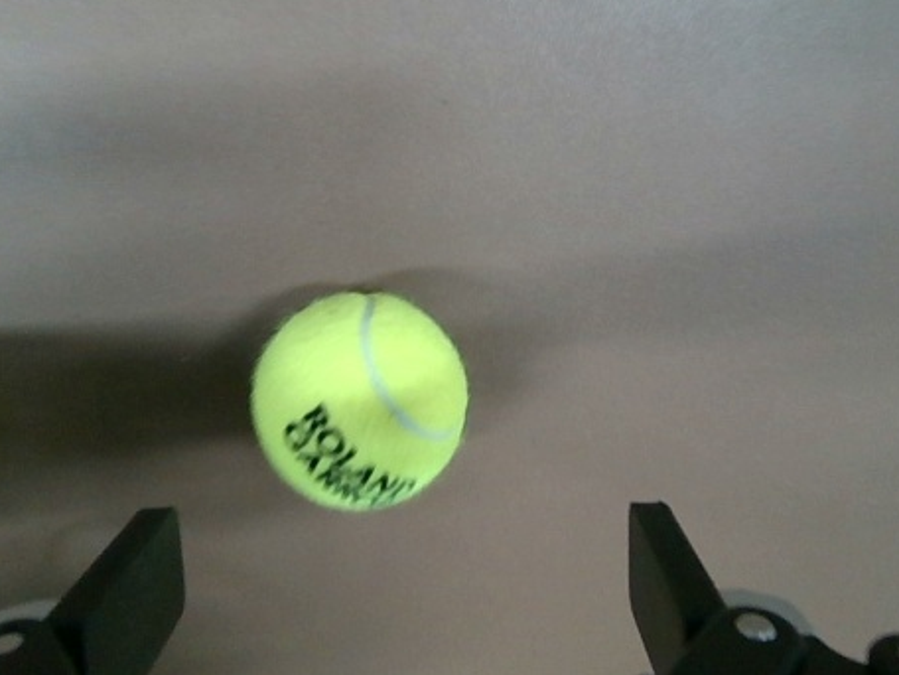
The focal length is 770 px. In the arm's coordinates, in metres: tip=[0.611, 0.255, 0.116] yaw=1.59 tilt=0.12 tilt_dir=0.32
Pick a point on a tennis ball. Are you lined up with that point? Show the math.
Tennis ball: pixel (361, 387)
Where the gripper would land: (409, 397)
Gap right in the image ≈ -0.014 m
Gap up in the image ≈ 0.004 m
Image right, in the arm's axes = (cos(yaw), sin(yaw)) = (cos(1.59), sin(1.59)) = (-0.019, 1.000)
Image up, in the arm's axes = (-sin(yaw), cos(yaw)) = (-1.000, -0.019)
Move = gap right × image right + gap up × image up = -0.014 × (-0.019, 1.000) + 0.004 × (-1.000, -0.019) = (-0.004, -0.014) m
New position = tip + move = (0.611, 0.255) + (-0.004, -0.014) = (0.607, 0.241) m
Length of the move = √((-0.004)² + (-0.014)²) = 0.015 m
Lined up (within 0.02 m)? 0.015 < 0.02, so yes
